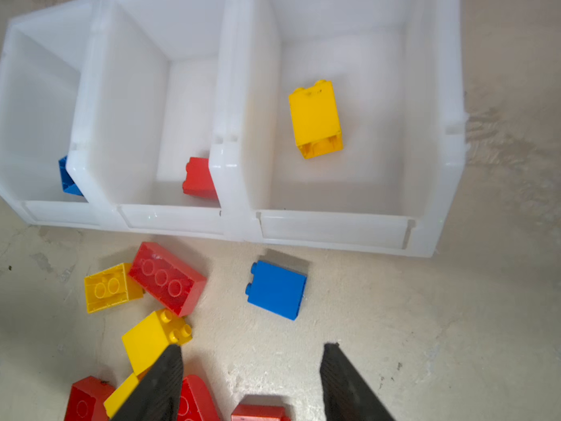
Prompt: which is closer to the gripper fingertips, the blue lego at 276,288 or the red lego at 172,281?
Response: The blue lego

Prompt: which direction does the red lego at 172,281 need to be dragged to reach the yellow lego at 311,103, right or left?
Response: Right

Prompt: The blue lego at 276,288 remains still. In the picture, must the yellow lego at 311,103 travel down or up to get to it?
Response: Down

